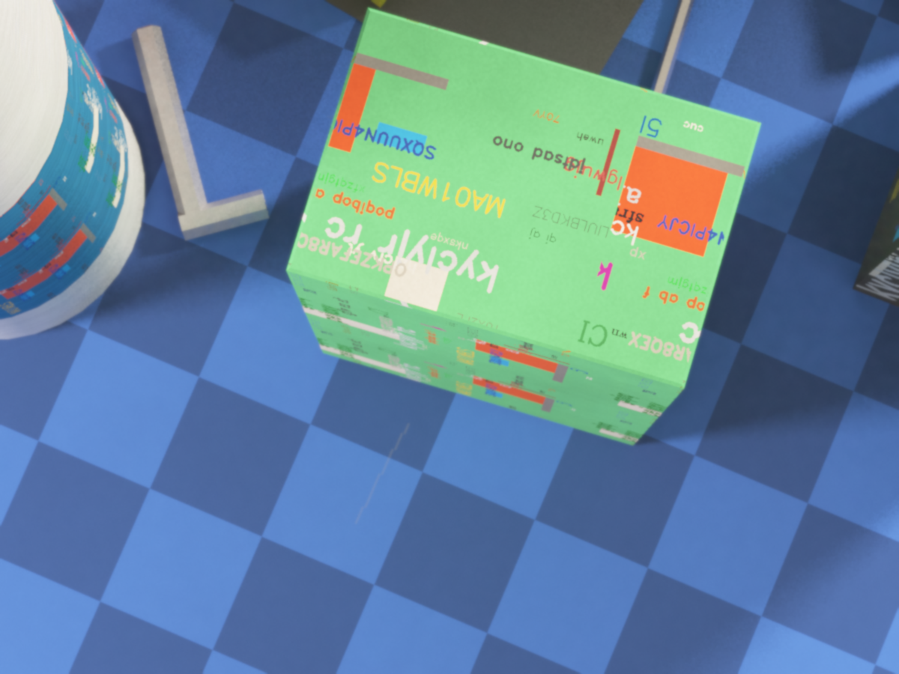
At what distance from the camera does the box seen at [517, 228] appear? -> Depth: 59.4 centimeters.
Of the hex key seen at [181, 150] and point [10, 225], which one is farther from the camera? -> The hex key seen at [181, 150].
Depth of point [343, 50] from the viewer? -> 77.3 centimeters, roughly.
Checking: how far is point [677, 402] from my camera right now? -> That's 76.0 centimeters.
